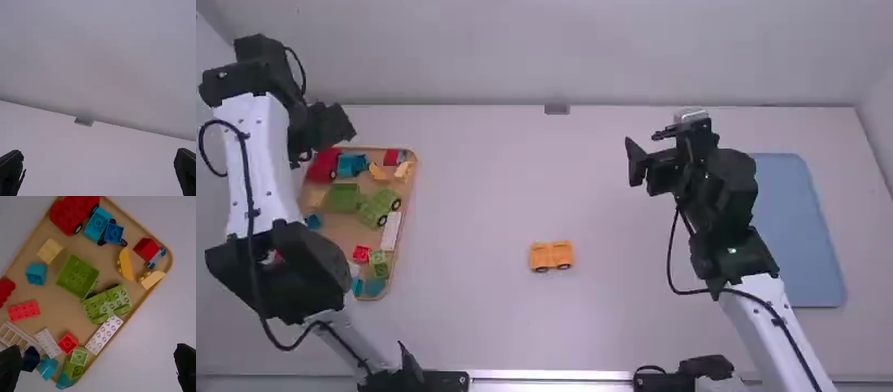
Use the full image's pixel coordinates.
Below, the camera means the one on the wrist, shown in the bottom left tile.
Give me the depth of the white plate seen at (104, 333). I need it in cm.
It's roughly 34.1 cm from the lens.
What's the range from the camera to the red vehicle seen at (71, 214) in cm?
The camera is 29.7 cm from the red vehicle seen at (71, 214).
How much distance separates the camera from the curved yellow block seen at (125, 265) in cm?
30.4 cm from the camera.
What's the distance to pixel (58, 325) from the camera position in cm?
34.8 cm from the camera.
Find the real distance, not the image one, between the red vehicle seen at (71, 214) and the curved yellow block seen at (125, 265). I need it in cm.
My estimate is 14.0 cm.
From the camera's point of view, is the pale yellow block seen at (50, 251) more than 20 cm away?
yes
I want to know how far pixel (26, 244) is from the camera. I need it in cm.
About 32.5 cm.
